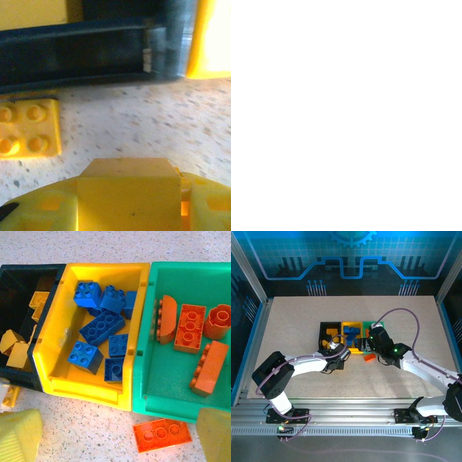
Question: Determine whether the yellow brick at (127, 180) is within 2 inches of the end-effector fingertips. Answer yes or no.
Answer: yes

